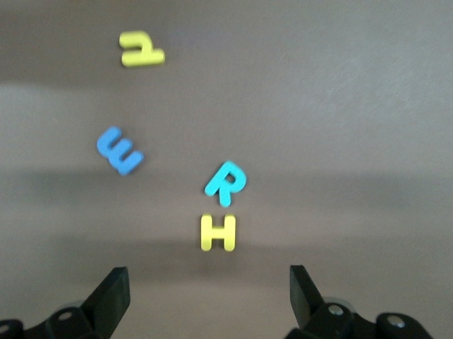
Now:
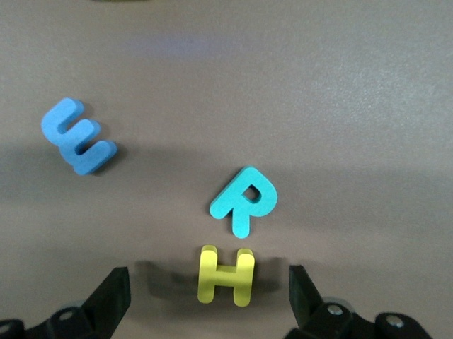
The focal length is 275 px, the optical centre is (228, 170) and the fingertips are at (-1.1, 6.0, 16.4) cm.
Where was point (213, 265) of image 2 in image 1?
[209, 225]
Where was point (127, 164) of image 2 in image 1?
[150, 165]
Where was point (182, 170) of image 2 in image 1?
[186, 166]
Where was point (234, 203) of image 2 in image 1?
[219, 185]
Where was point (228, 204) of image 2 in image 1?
[216, 186]
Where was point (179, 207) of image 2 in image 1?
[185, 190]
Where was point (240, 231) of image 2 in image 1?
[224, 202]
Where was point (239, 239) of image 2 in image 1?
[224, 207]
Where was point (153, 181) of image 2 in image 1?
[167, 175]
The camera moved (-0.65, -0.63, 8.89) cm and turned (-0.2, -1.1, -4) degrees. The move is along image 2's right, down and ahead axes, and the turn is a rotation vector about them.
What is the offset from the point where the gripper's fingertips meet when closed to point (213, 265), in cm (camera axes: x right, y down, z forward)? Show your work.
Same point in image 1: (209, 225)
Lens distortion: small
Without the rotation = (209, 225) rotated by (0.2, 1.1, 4) degrees = (211, 223)
Disparity in y = 223 - 265 = -42 px
Pixels from centre = 223 - 170 = 53 px
Depth = (focal length × move down - pixels from centre × move ahead) / disparity = (275 × (-0.63) - 53 × 8.89) / (-42) = (-173.25 - 471.17) / (-42) = -644.42 / (-42) = 15.3 cm
Right of the camera = (x - centre x) × depth / focal length = (213 - 228) × 15.3 / 275 = -0.8 cm
Down from the camera = (y - centre y) × depth / focal length = (265 - 170) × 15.3 / 275 = 5.3 cm
Offset = (right, down, depth) - fingertips = (-0.8, 5.3, 15.3) - (-1.1, 6.0, 16.4) = (0.3, -0.7, -1.1) cm
Would closing now pinch that exact spot? yes
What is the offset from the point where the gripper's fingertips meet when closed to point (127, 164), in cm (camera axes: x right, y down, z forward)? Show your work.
Same point in image 1: (150, 165)
Lens distortion: small
Without the rotation = (150, 165) rotated by (0.2, 1.1, 4) degrees = (156, 159)
Disparity in x = 156 - 127 = 29 px
Pixels from centre = 156 - 228 = -72 px
Depth = (focal length × move right - pixels from centre × move ahead) / disparity = (275 × (-0.65) - (-72) × 8.89) / 29 = (-178.75 - (-640.08)) / 29 = 461.33 / 29 = 15.9 cm
Right of the camera = (x - centre x) × depth / focal length = (127 - 228) × 15.9 / 275 = -5.8 cm
Down from the camera = (y - centre y) × depth / focal length = (164 - 170) × 15.9 / 275 = -0.3 cm
Offset = (right, down, depth) - fingertips = (-5.8, -0.3, 15.9) - (-1.1, 6.0, 16.4) = (-4.7, -6.3, -0.5) cm
Would closing now pinch that exact spot? no
